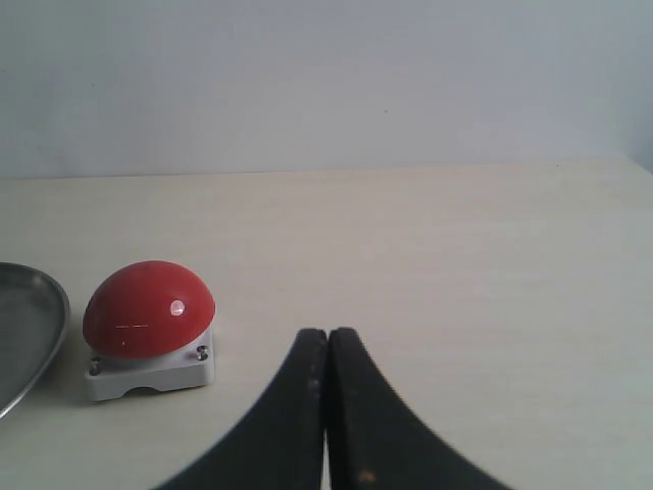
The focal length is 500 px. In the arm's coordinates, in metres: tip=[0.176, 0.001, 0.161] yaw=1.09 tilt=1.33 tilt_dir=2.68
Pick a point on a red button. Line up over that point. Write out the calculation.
Red button: at (149, 306)
Spot straight below the gripper: below the image
Offset right in the image ≈ -0.123 m
Offset up in the image ≈ 0.171 m
Image right, in the arm's axes = (cos(yaw), sin(yaw)) = (cos(1.09), sin(1.09)) = (0.462, 0.887)
Image up, in the arm's axes = (-sin(yaw), cos(yaw)) = (-0.887, 0.462)
Move = offset right × image right + offset up × image up = -0.123 × (0.462, 0.887) + 0.171 × (-0.887, 0.462) = (-0.209, -0.030) m
New position = tip + move = (0.176, 0.001) + (-0.209, -0.030) = (-0.033, -0.029) m
Length of the move = √((-0.209)² + (-0.030)²) = 0.211 m
Lined up before the move (within 0.02 m)? 0.211 ≥ 0.02, so no
